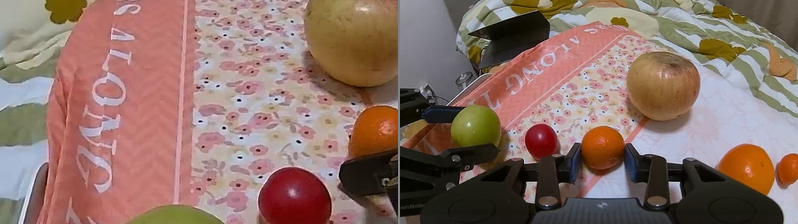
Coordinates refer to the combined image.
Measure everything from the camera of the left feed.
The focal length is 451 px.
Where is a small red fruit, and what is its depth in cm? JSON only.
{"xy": [293, 201], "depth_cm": 19.0}
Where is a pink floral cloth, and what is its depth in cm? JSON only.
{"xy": [239, 103], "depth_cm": 26.4}
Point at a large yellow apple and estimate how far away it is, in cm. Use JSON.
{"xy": [360, 30], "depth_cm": 22.8}
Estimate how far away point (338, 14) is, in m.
0.23
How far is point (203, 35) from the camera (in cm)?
31.2
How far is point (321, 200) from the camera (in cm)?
19.1
